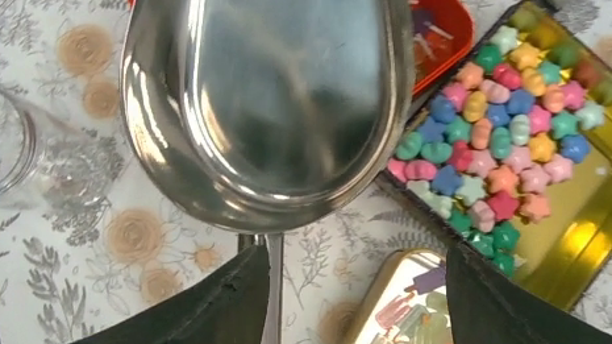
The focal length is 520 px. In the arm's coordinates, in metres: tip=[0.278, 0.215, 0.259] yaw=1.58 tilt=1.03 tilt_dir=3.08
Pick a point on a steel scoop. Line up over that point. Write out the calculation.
Steel scoop: pixel (270, 78)
Spot straight below the gripper: (323, 266)
Error right in the image ≈ -0.030 m
Error up in the image ≈ 0.073 m
Image right, in the arm's axes = (cos(yaw), sin(yaw)) = (cos(1.58), sin(1.58)) = (-0.009, 1.000)
Image up, in the arm's axes = (-sin(yaw), cos(yaw)) = (-1.000, -0.009)
Move = error right * image right + error up * image up = -0.030 * (-0.009, 1.000) + 0.073 * (-1.000, -0.009) = (-0.073, -0.031) m
Goal = tip + move = (0.278, 0.215) + (-0.073, -0.031) = (0.205, 0.184) m
Length of the move = sqrt((-0.073)^2 + (-0.031)^2) = 0.079 m
Lined up already (within 0.02 m)? 0.079 >= 0.02, so no
